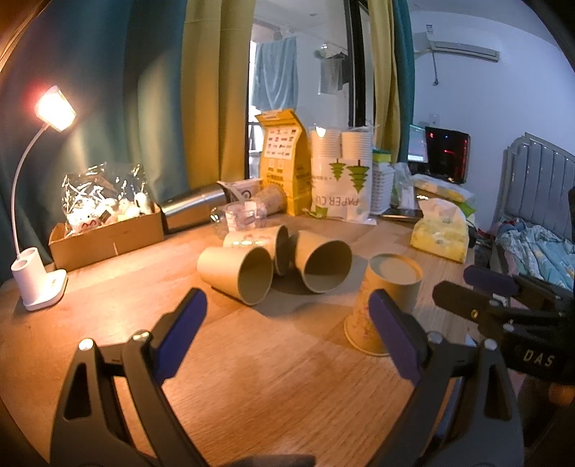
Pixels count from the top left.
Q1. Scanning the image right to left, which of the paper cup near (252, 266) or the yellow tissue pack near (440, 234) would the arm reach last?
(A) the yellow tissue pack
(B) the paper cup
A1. (B) the paper cup

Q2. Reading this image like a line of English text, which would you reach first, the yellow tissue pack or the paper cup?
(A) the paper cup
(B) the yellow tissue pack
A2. (A) the paper cup

